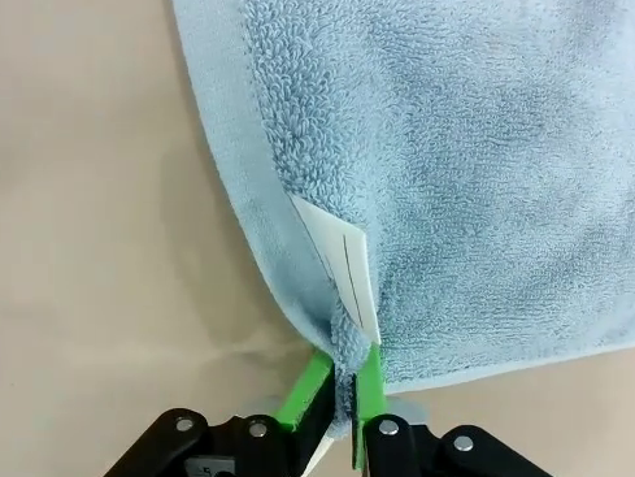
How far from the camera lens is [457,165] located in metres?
0.128

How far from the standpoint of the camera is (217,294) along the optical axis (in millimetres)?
139

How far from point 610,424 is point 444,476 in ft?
0.568

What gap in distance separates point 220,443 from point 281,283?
0.049 metres

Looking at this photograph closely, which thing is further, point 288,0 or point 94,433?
point 94,433

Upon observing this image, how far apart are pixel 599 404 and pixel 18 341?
0.820ft

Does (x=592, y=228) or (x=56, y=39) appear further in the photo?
(x=592, y=228)

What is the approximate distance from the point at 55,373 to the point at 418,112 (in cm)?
14.5

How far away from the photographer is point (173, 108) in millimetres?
116

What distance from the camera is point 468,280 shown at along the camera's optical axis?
14.2cm

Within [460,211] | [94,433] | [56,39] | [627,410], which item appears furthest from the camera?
[627,410]

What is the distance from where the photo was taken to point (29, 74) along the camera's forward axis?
0.346 feet

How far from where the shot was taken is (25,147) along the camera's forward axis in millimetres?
113

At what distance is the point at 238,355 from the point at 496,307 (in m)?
0.087

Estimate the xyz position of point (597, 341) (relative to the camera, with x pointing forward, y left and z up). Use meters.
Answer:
(0.166, -0.115, -0.041)

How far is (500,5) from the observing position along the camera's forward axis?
0.109 m

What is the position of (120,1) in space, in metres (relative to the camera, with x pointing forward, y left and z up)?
(0.103, 0.051, 0.061)

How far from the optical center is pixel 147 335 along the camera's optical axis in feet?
0.463

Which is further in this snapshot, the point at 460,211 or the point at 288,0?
the point at 460,211

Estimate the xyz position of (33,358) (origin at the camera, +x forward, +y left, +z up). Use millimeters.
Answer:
(139, 99, -40)

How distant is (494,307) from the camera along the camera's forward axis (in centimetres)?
14.8

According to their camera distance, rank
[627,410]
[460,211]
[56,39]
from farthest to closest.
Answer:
[627,410] > [460,211] > [56,39]

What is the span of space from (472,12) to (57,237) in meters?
0.132
